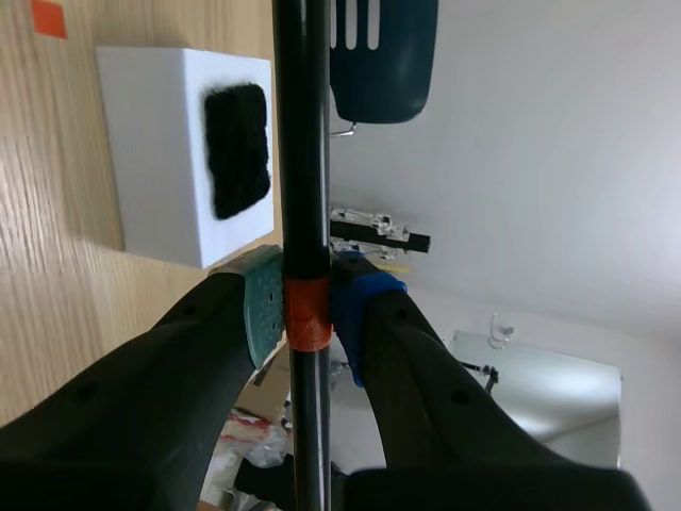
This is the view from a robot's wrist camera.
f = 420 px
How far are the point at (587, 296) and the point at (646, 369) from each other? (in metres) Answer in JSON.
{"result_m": 0.584}
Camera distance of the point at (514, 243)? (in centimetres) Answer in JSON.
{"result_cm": 193.7}
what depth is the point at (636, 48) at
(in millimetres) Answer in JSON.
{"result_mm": 1084}
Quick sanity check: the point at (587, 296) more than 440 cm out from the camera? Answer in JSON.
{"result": false}
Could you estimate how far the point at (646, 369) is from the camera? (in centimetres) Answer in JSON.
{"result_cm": 222.0}
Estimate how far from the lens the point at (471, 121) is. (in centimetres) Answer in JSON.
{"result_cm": 145.0}
